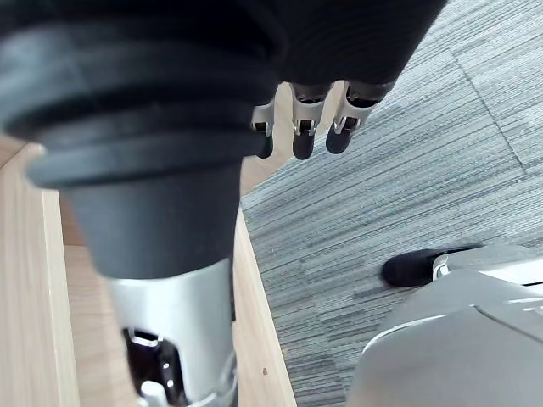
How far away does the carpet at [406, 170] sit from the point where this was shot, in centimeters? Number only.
56.9
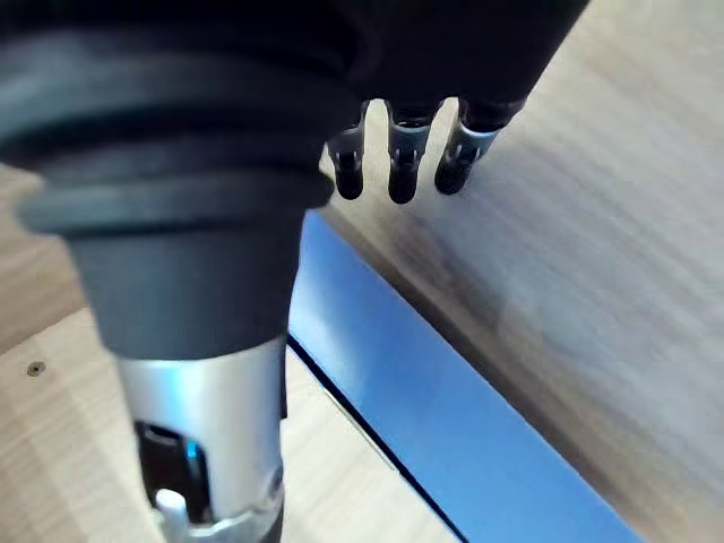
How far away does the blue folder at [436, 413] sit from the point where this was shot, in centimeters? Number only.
13.3
